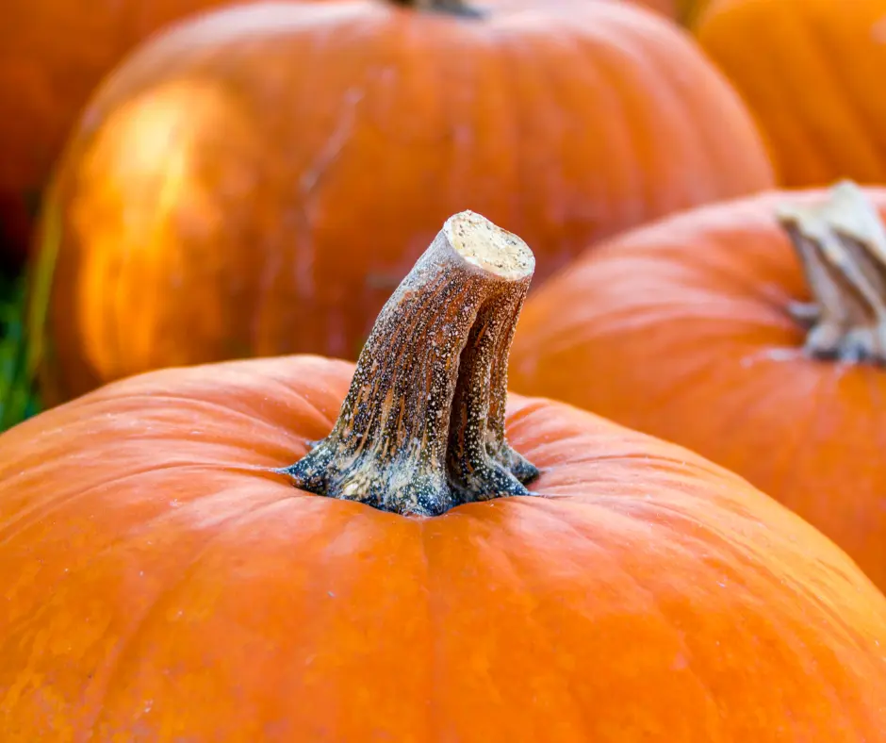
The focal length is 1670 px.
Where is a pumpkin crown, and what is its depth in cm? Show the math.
Location: (434, 384)
Edge pixels: (383, 508), (496, 228)
Size in pixels = sqrt((496 - 383)^2 + (508 - 228)^2) = 302 px
True size ≈ 9.5 cm
Distance = focal length * true size / size in pixels = 1670 * 9.5 / 302 = 52.5 cm
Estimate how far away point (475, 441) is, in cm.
54.1
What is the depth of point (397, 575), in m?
0.479
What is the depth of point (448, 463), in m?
0.547
